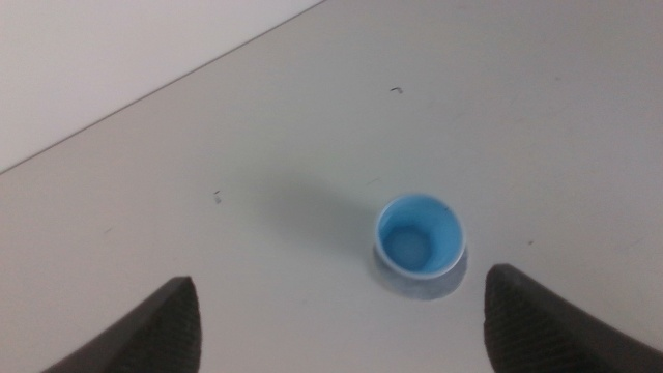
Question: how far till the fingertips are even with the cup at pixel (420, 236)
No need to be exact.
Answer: Still 32 centimeters.

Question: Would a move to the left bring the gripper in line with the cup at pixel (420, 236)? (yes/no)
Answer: no

